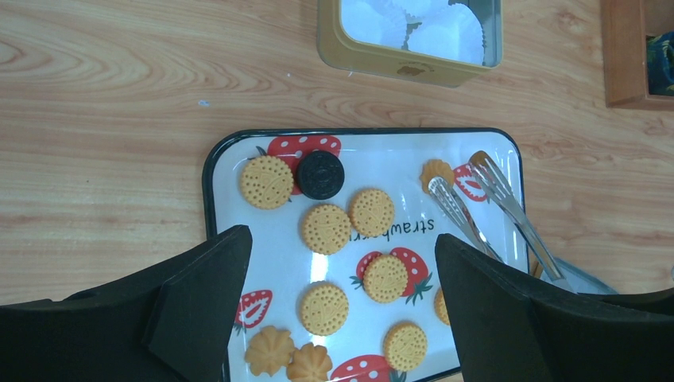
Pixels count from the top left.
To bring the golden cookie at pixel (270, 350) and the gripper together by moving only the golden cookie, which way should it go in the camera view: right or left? right
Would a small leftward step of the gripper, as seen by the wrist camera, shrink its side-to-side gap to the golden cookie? yes
